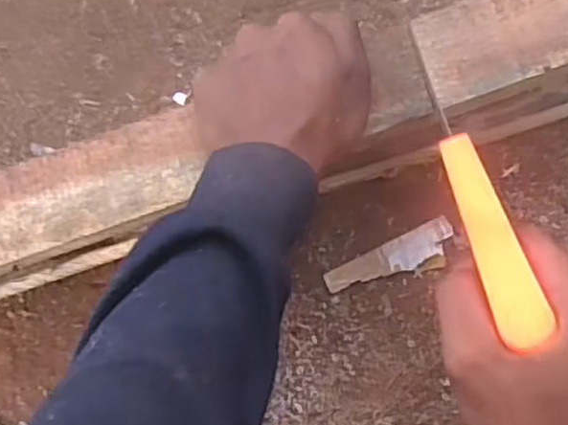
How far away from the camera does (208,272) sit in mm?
319

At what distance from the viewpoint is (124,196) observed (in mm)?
437

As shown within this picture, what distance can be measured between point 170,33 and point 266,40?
0.180 metres

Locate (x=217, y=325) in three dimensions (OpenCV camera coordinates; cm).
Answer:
(-2.8, 5.0, 31.1)

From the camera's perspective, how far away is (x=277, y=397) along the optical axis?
513 mm

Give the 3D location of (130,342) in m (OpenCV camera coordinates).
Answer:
(-0.063, 0.054, 0.299)

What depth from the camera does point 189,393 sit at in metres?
0.291

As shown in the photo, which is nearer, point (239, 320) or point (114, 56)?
point (239, 320)

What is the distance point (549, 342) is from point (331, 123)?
17.1 cm

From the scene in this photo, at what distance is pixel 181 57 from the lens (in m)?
0.543

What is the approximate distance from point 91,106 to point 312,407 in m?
0.286

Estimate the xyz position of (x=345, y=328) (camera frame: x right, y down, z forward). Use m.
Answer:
(0.046, 0.084, 0.500)

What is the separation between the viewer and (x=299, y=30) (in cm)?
38.9

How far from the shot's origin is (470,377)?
10.75 inches

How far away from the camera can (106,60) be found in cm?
55.7

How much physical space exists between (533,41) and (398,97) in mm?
85

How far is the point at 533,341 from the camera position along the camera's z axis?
0.870 ft

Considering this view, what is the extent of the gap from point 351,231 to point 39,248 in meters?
0.207

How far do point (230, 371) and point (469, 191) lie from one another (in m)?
0.130
